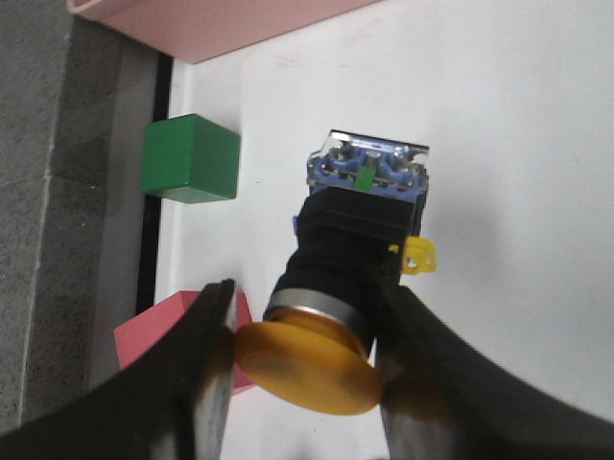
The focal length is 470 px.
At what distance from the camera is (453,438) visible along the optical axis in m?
0.07

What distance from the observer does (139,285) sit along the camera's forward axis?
35.9cm

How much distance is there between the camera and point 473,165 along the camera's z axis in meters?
0.25

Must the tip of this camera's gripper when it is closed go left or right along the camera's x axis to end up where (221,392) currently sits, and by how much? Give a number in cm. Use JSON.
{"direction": "left", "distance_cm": 1.7}

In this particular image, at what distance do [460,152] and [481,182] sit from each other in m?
0.02

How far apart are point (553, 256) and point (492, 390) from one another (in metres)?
0.18

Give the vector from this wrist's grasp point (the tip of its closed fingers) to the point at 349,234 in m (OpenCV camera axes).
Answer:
(0.012, -0.027, 0.012)

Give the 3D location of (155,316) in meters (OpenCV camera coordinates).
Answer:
(-0.087, 0.061, 0.273)

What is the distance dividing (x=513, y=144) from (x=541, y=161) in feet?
0.05

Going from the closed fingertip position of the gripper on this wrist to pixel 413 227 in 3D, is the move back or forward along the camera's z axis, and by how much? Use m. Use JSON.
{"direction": "forward", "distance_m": 0.024}

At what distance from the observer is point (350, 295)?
0.11 metres

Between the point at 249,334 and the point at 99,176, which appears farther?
the point at 99,176

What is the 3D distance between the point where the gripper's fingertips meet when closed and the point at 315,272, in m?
0.02

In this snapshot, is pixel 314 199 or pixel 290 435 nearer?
pixel 314 199

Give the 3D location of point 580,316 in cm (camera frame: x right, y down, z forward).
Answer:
(12.4, 4.8, 21.7)

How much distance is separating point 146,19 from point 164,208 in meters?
0.14

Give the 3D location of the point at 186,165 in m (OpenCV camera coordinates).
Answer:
(-0.077, -0.029, 0.300)

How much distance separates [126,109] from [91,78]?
0.112 ft

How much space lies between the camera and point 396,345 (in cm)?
9.9

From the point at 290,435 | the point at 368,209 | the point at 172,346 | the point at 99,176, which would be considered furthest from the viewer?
the point at 99,176

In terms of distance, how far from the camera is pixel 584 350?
8.45 inches

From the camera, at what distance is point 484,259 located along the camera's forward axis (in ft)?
0.80

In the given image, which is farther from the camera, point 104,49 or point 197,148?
point 104,49

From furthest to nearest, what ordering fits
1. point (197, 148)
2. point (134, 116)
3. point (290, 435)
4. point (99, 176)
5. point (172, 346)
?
1. point (134, 116)
2. point (99, 176)
3. point (197, 148)
4. point (290, 435)
5. point (172, 346)

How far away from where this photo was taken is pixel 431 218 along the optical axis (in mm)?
261

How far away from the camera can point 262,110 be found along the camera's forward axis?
34.1 centimetres

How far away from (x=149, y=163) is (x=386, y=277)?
236 mm
